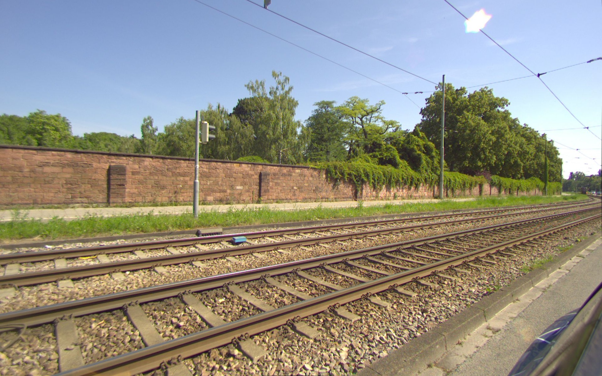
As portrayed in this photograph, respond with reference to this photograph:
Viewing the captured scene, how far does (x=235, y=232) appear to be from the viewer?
346 inches

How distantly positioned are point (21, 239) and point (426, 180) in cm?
2813

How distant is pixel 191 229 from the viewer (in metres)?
8.18

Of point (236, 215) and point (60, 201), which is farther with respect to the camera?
point (60, 201)

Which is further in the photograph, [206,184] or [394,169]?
[394,169]

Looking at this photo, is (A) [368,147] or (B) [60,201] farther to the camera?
(A) [368,147]

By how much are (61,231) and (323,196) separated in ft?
47.2

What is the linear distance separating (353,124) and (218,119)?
19.4 m

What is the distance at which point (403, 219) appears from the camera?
13.1 m

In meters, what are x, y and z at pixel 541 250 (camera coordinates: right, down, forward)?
(6.02, 1.58, 7.66)

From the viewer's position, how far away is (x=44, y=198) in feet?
35.6

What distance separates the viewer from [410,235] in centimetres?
948

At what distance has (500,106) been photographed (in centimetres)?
5142

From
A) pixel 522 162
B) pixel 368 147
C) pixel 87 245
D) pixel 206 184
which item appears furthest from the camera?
pixel 522 162

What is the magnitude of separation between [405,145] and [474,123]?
63.9 ft

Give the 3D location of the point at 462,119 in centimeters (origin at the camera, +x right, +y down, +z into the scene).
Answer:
(2288, -861, 4318)

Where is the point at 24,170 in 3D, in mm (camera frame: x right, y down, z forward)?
(-9178, -434, 10506)

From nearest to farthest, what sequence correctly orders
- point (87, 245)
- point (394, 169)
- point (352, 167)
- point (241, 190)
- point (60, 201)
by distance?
point (87, 245) → point (60, 201) → point (241, 190) → point (352, 167) → point (394, 169)

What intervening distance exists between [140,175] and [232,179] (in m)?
4.18

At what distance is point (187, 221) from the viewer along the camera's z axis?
8535 millimetres

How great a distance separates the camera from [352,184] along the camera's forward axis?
21116 millimetres

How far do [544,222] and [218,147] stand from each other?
37012 mm

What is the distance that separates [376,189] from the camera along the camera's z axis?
23.1 metres
